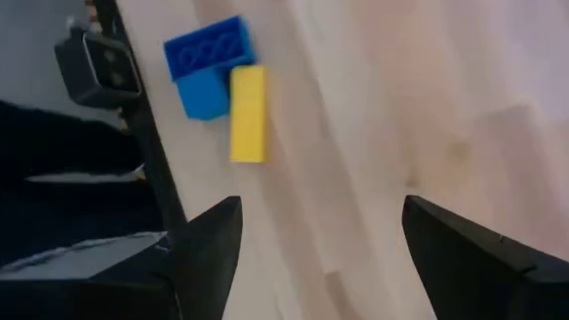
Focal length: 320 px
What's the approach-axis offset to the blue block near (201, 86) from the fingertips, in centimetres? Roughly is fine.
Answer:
~14 centimetres
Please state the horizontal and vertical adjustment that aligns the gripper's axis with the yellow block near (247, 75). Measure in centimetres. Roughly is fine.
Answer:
Left 5 centimetres and up 3 centimetres
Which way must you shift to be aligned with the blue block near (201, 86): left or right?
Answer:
Left
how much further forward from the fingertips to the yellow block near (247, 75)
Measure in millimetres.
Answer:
~150 millimetres
